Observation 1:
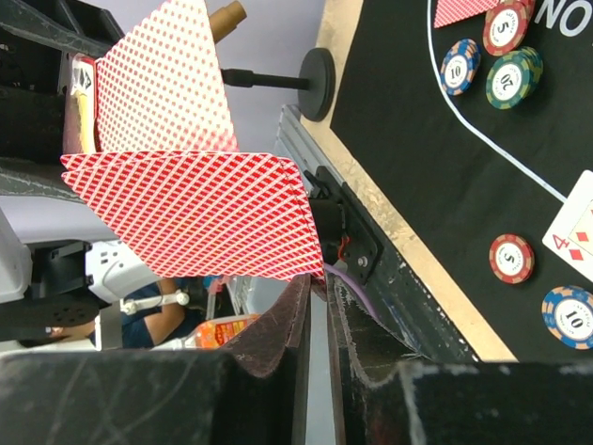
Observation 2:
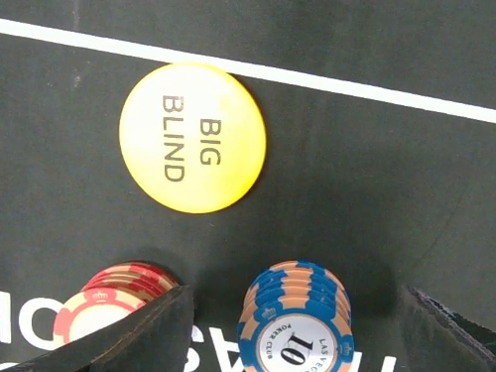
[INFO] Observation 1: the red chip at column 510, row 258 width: 38 millimetres
